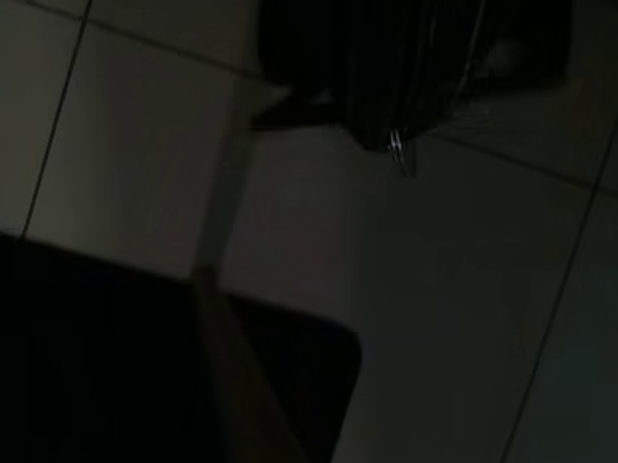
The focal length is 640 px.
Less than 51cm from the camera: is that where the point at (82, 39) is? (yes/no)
No
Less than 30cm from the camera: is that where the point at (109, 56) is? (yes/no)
No
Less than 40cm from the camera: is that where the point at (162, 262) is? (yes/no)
No
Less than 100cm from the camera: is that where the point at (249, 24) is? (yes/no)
Yes
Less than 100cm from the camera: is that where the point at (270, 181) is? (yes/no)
Yes
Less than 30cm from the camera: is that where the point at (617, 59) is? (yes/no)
No
